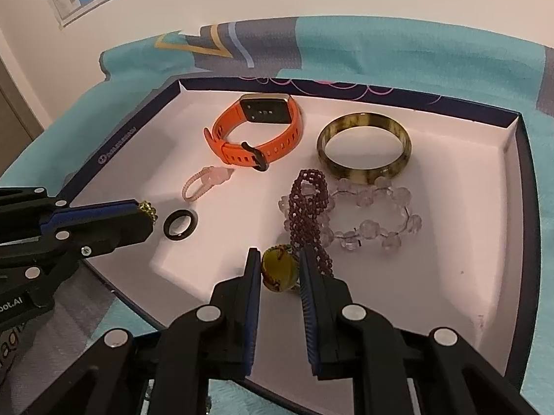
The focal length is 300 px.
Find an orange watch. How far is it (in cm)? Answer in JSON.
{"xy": [256, 133], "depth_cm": 22.9}
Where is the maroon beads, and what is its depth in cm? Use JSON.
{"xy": [309, 216], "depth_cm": 15.2}
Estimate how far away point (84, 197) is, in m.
0.210
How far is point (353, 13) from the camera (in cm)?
26.4
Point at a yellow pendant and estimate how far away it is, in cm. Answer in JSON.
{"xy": [277, 269], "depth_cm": 12.5}
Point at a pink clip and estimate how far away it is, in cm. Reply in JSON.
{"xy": [207, 181], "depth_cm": 20.1}
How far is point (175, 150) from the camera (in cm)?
24.0
